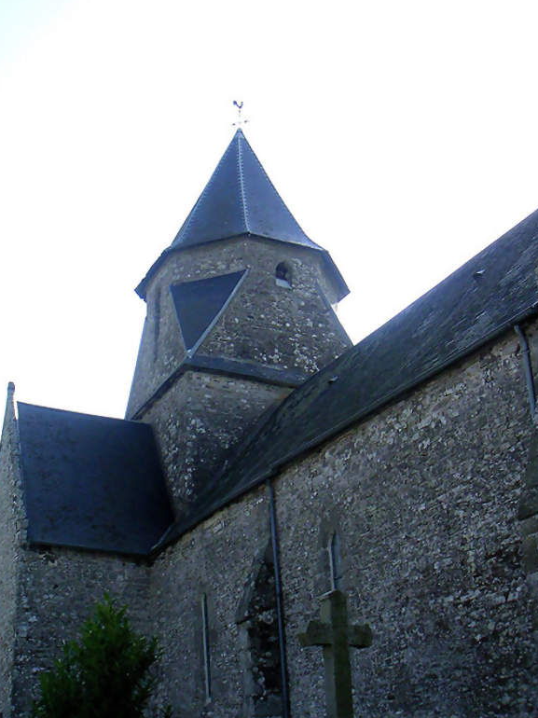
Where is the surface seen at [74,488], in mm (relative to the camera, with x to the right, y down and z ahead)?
(-4487, 2973, 21074)

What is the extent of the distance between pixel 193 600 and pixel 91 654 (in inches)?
185

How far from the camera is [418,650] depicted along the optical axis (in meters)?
11.5

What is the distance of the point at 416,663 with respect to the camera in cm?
1156

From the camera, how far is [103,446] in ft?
75.2

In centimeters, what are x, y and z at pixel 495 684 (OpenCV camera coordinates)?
(253, 364, 1018)

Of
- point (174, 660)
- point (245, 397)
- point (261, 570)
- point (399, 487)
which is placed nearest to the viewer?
point (399, 487)

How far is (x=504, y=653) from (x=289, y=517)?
5.53 meters

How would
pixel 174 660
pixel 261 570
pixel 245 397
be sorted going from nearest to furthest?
1. pixel 261 570
2. pixel 174 660
3. pixel 245 397

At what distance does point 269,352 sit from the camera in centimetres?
2305

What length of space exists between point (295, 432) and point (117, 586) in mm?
5661

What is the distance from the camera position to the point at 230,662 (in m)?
16.0

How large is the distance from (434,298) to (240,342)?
7.18 m

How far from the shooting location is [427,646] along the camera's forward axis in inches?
448

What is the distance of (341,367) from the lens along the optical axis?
18.7m

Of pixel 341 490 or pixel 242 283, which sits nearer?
pixel 341 490

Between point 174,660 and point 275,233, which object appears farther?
point 275,233

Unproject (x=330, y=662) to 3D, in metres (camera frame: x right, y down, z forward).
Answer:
(0.61, 3.01, 9.06)

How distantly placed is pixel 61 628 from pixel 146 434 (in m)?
6.38

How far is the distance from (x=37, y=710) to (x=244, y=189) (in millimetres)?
16615

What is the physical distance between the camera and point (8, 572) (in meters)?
19.7

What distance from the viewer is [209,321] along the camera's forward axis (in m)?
23.2

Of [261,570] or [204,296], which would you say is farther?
[204,296]
